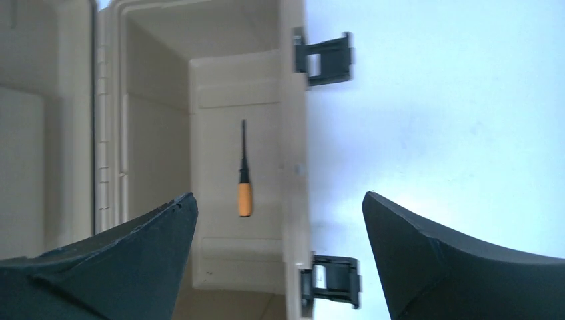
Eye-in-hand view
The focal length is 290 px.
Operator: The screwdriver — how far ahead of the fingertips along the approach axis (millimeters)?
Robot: 189
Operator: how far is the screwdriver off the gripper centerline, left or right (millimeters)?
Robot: left: 62
